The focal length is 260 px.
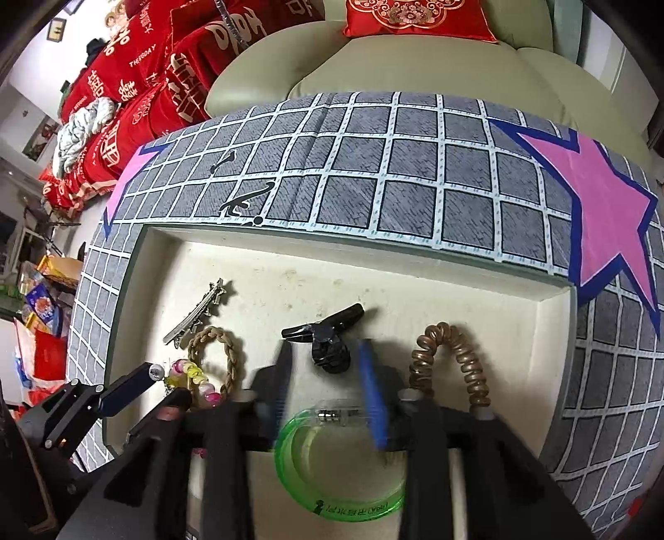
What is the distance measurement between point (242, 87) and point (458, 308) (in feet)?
1.78

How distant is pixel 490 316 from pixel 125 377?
0.23m

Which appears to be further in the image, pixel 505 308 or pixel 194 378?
pixel 194 378

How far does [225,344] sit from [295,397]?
0.174 feet

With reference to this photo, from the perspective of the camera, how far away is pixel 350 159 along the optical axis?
0.17 metres

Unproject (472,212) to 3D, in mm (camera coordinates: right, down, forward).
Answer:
(90, -44, 133)

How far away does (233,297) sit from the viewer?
0.520ft

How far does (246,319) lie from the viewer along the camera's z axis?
152 mm

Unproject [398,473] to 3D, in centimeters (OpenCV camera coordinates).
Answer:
(3.9, 10.1, 10.4)

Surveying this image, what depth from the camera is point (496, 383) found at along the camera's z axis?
0.342 ft

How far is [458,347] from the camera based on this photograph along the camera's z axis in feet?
0.35

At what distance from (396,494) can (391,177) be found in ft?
0.63

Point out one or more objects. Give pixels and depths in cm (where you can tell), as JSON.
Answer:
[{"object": "black clip", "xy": [328, 337], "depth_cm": 11.8}, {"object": "green bangle", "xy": [291, 470]}, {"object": "brown coil hair tie", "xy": [469, 362]}]

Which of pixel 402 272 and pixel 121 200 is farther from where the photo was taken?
pixel 121 200

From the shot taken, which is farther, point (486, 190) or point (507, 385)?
point (486, 190)

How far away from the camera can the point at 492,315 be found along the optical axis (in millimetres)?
114

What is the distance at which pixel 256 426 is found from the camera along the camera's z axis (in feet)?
0.23

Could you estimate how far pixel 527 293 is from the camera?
0.337 ft
